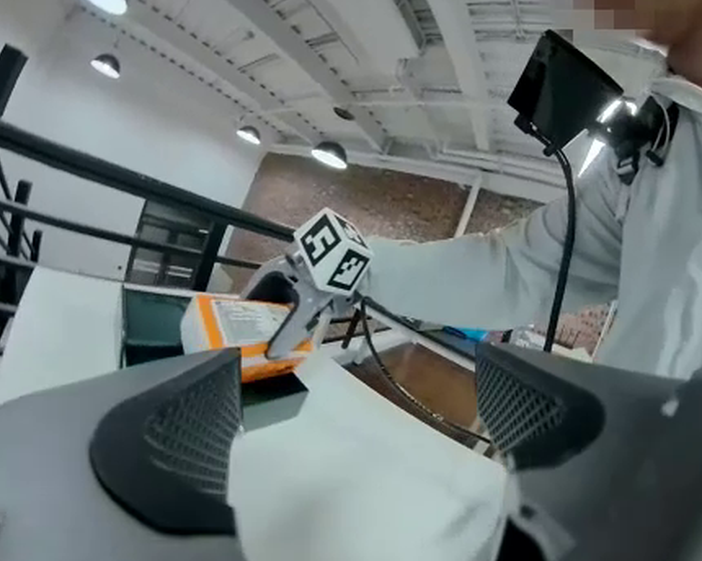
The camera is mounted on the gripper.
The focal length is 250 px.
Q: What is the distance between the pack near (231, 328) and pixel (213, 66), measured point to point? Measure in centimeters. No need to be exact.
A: About 350 centimeters, straight-line.
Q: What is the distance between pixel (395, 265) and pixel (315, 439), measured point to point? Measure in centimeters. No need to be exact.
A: About 28 centimeters, straight-line.
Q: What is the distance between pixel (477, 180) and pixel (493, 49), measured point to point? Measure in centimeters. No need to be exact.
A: About 148 centimeters, straight-line.
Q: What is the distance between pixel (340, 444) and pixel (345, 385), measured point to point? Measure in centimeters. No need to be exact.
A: About 15 centimeters, straight-line.
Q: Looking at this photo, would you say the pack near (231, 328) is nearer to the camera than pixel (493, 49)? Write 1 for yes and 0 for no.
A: 1
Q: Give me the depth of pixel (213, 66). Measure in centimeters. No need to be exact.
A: Roughly 204 centimeters from the viewpoint.
